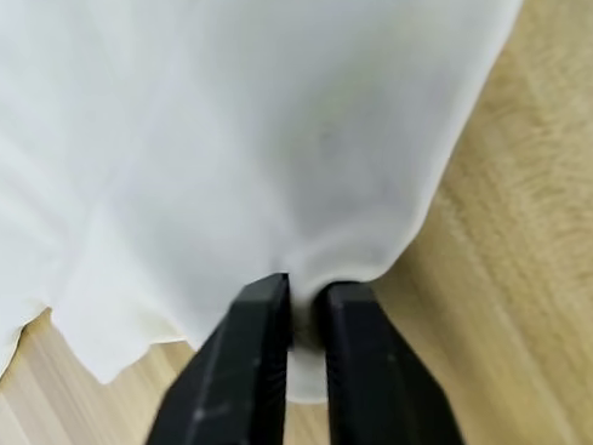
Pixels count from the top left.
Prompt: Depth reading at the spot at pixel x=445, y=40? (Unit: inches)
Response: 2.7

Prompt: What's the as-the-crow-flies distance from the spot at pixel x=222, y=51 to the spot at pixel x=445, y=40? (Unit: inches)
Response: 2.0

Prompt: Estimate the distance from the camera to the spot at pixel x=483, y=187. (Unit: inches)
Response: 2.9

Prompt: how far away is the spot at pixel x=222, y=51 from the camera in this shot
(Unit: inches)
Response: 3.7

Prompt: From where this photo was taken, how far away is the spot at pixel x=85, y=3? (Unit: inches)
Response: 4.6

